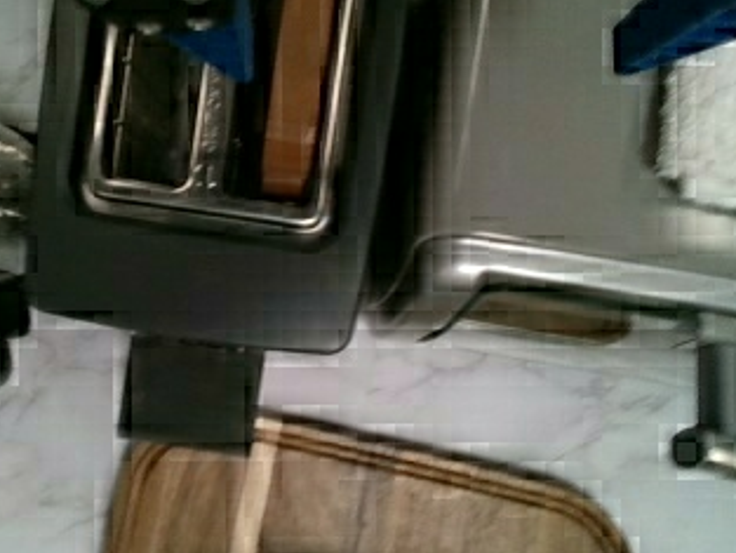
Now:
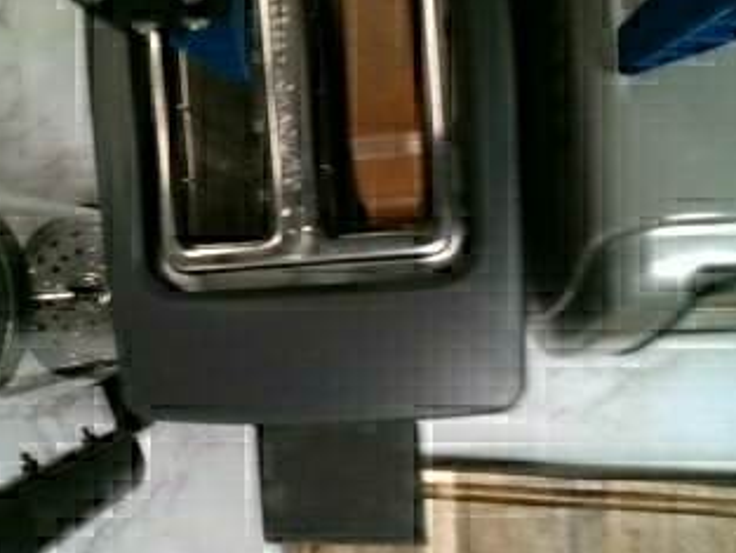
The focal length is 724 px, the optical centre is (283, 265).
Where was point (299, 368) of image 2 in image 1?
[180, 293]
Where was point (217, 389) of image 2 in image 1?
[108, 297]
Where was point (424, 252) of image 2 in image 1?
[298, 224]
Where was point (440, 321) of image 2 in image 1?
[299, 278]
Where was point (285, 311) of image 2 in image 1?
[178, 246]
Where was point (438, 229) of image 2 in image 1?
[313, 208]
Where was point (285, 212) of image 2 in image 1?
[197, 168]
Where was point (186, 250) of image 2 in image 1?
[106, 179]
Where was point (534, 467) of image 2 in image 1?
[347, 430]
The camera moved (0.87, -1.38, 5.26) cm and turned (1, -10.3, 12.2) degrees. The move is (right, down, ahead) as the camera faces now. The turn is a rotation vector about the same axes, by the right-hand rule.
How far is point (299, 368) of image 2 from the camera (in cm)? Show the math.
In image 1: (180, 293)
Lens distortion: small
Corrected for the turn = (180, 293) rotated by (-1, 10.3, -12.2) degrees = (319, 313)
Parallax in y = 313 − 368 = -55 px
Pixels from centre = 313 − 265 = 48 px
Depth = (focal length × move down − pixels from centre × move ahead) / parallax = (724 × (-1.38) − 48 × 5.26) / (-55) = (-999.12 − 252.48) / (-55) = -1251.6 / (-55) = 22.8 cm
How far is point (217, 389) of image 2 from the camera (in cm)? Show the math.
In image 1: (108, 297)
Lens distortion: small
Corrected for the turn = (108, 297) rotated by (-1, 10.3, -12.2) degrees = (252, 330)
Parallax in y = 330 − 389 = -59 px
Pixels from centre = 330 − 265 = 65 px
Depth = (focal length × move down − pixels from centre × move ahead) / parallax = (724 × (-1.38) − 65 × 5.26) / (-59) = (-999.12 − 341.9) / (-59) = -1341.02 / (-59) = 22.7 cm
